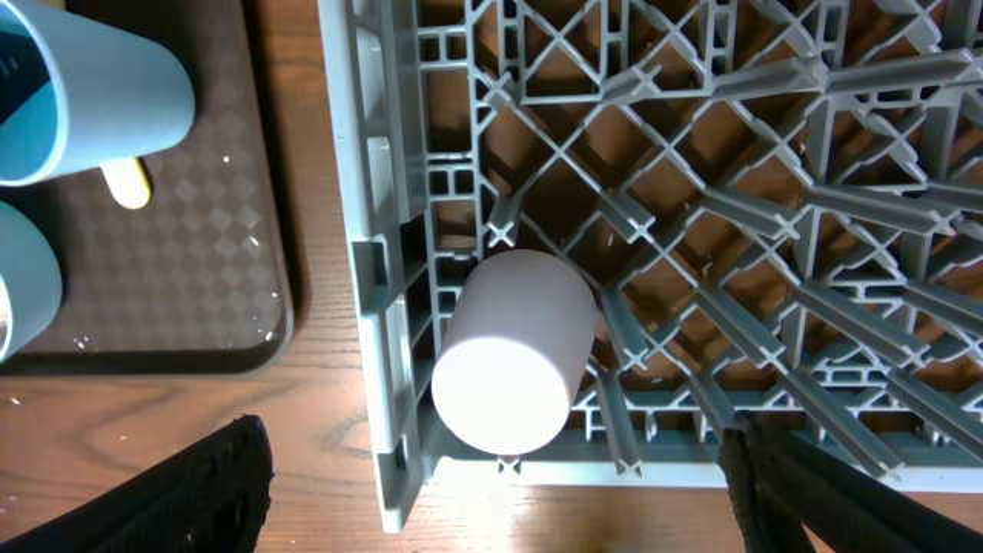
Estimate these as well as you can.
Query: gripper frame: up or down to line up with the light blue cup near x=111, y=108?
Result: Move the gripper up.
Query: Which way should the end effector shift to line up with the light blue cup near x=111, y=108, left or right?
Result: Easy: left.
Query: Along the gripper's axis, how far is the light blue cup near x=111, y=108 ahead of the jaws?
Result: Looks like 142 millimeters.
